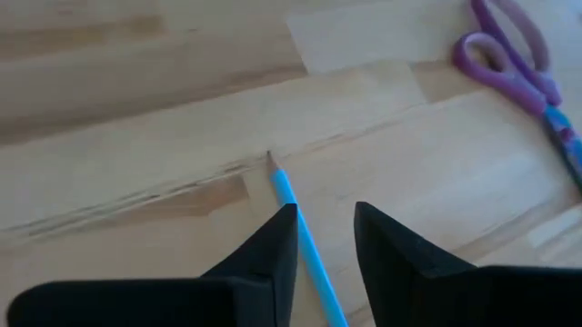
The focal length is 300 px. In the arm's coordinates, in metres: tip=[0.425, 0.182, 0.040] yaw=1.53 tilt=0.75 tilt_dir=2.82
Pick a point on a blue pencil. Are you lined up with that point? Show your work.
Blue pencil: pixel (307, 250)
Going straight down, the gripper lands at: (295, 230)
Offset right in the picture ≈ 0.006 m
Offset up in the picture ≈ -0.010 m
Picture right, in the arm's axes = (cos(yaw), sin(yaw)) = (cos(1.53), sin(1.53)) = (0.041, 0.999)
Picture up, in the arm's axes = (-sin(yaw), cos(yaw)) = (-0.999, 0.041)
Move = offset right × picture right + offset up × picture up = 0.006 × (0.041, 0.999) + (-0.010) × (-0.999, 0.041) = (0.010, 0.006) m
Goal = tip + move = (0.425, 0.182) + (0.010, 0.006) = (0.435, 0.188) m
Length of the move = √(0.010² + 0.006²) = 0.012 m
Lined up (within 0.02 m)? 0.012 < 0.02, so yes
